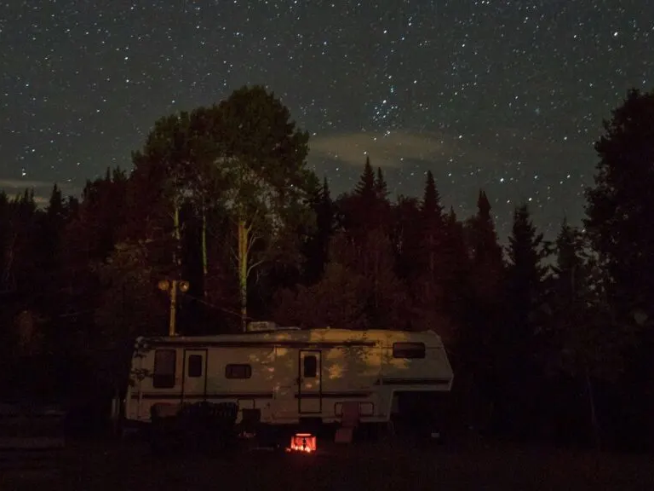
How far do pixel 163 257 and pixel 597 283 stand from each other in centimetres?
2190

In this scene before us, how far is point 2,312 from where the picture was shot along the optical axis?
2163cm

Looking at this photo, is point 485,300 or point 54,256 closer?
point 485,300

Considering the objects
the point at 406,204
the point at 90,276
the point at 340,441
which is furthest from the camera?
the point at 406,204

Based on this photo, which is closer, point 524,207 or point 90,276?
point 524,207

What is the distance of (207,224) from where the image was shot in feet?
113

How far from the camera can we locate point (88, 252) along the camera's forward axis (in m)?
42.4

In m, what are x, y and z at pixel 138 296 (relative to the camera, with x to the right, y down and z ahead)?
(-6.69, 1.80, 29.69)

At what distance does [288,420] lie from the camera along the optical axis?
19.7 metres

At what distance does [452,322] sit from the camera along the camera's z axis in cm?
2902

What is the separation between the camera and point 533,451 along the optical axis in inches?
727

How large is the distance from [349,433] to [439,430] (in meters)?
2.08

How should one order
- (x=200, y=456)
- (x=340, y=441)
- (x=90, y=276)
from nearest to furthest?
(x=200, y=456) < (x=340, y=441) < (x=90, y=276)

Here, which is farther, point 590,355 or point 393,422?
point 393,422

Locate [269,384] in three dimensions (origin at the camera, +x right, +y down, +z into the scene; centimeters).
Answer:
(-136, 327, 1976)

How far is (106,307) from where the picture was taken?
98.3 feet

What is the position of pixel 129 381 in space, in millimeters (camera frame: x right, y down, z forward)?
(-4639, 3183, 19611)

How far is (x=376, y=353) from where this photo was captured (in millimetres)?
20192

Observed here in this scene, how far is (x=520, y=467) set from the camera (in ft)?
48.8

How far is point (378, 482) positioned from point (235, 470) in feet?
8.93

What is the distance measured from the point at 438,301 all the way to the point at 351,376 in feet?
64.8

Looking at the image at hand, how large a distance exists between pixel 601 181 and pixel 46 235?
1277 inches

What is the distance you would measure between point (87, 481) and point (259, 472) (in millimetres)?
2750
